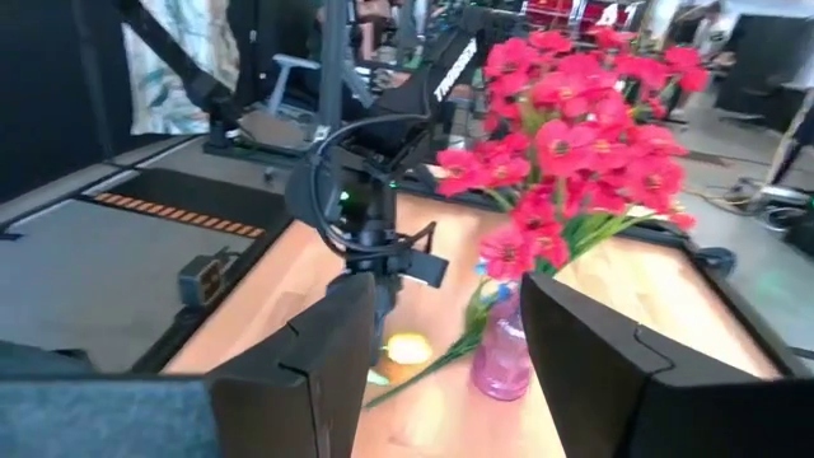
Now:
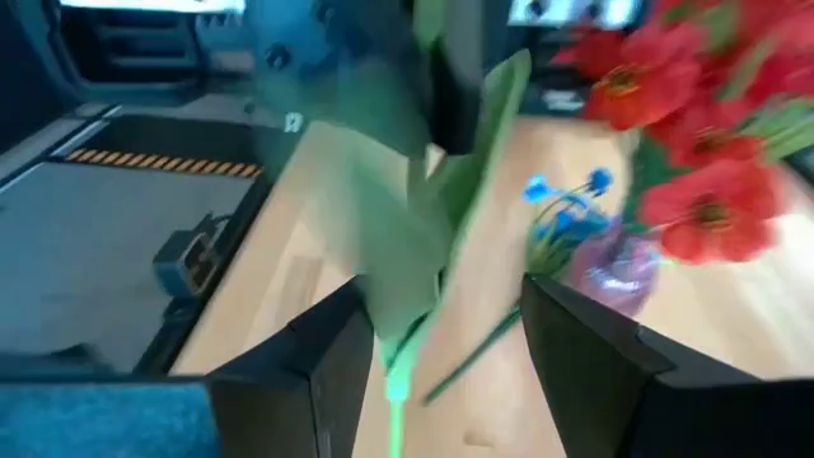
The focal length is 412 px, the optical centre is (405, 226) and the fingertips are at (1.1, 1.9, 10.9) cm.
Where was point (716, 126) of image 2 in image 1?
[541, 211]
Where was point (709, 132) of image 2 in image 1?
[536, 214]
